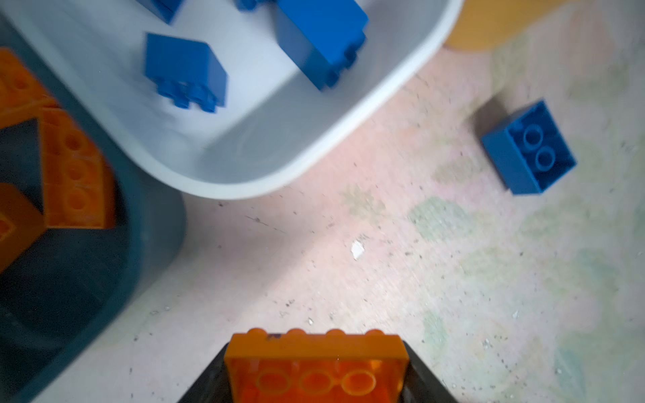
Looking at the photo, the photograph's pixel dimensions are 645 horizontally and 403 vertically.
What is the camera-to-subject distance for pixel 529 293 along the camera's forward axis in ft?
0.584

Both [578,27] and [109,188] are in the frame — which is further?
[578,27]

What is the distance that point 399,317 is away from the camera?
0.557 ft

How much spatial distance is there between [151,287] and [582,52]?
0.343 metres

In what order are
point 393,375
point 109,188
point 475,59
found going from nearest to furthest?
1. point 393,375
2. point 109,188
3. point 475,59

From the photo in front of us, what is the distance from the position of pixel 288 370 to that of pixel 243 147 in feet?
0.401

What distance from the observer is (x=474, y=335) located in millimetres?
177

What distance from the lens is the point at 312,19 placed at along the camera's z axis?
11.4 centimetres

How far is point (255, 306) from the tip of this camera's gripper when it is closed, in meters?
0.077

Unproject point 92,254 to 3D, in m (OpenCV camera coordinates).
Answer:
(-0.143, 0.022, 0.145)

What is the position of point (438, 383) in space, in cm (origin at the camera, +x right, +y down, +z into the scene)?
(3.8, 4.8, 7.0)

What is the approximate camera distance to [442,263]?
0.555 ft

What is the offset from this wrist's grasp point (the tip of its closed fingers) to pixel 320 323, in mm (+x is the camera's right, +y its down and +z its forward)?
(5, 21, 70)

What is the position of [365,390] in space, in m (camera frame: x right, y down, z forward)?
(0.016, 0.050, 0.069)

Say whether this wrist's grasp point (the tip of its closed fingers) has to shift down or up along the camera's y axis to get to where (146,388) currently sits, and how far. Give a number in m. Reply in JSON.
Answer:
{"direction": "down", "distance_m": 0.061}

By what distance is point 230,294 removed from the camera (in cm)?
15.7

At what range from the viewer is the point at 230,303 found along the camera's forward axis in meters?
0.157

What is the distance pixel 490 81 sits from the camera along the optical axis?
0.528 ft

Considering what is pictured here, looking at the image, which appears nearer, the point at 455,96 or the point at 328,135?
the point at 328,135

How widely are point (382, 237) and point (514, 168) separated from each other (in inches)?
3.80

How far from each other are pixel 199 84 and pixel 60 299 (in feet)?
0.514

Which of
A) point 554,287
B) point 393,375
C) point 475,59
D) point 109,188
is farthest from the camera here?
point 554,287

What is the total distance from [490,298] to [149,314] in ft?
0.821

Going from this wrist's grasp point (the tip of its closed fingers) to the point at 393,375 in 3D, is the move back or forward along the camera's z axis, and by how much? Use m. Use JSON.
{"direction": "back", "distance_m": 0.025}

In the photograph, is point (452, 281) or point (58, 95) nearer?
point (58, 95)

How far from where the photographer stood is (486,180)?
0.167 metres

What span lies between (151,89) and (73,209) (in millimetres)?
79
